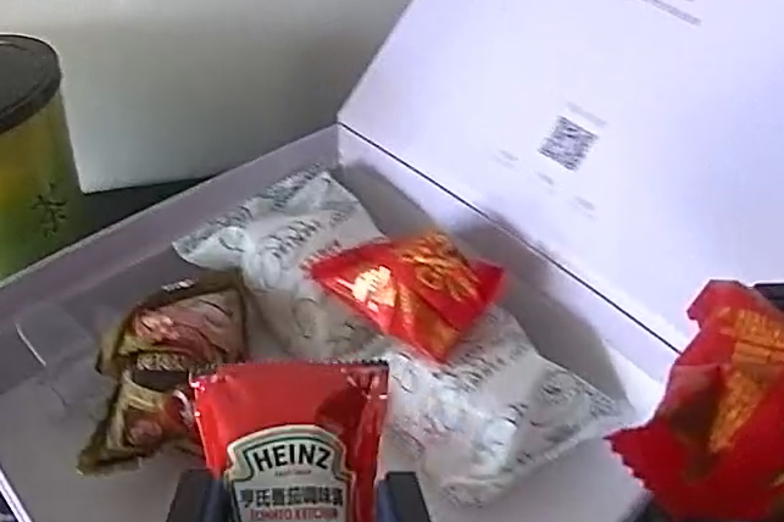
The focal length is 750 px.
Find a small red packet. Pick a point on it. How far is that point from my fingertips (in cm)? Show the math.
Where the fingertips would meet: at (298, 481), depth ~ 13.1 cm
Small red packet: at (411, 283), depth ~ 27.8 cm
Ahead = object depth - fingertip depth = 27.8 - 13.1 = 14.7 cm
Right of the fingertips ~ 4.2 cm
Down from the fingertips ~ -3.6 cm
Distance = sqrt(ahead**2 + right**2 + down**2) = sqrt(14.7**2 + 4.2**2 + (-3.6)**2) = 15.7 cm
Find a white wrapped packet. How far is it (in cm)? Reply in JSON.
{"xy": [470, 406], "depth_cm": 26.3}
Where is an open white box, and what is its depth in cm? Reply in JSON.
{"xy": [31, 471], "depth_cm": 28.5}
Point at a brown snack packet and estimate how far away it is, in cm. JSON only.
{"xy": [159, 390], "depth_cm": 26.0}
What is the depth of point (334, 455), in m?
0.124
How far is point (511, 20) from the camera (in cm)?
32.1
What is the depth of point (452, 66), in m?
0.335
